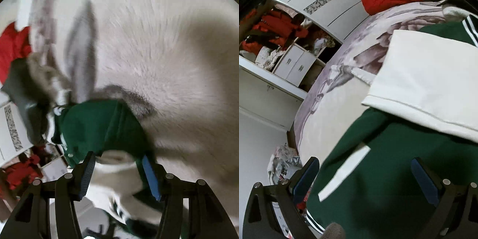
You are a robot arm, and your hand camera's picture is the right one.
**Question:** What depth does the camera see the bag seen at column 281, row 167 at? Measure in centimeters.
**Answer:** ~80.4 cm

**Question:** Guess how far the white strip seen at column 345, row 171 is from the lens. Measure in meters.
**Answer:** ~0.187 m

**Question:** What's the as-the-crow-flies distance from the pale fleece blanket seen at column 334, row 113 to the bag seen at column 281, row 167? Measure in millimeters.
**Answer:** ~951 mm

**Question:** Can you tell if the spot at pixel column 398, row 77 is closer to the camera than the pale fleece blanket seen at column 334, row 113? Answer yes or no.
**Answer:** yes

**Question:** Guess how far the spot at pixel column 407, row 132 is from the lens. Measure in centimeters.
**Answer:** ~14.3 cm

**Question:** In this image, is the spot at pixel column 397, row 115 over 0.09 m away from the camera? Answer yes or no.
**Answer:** yes

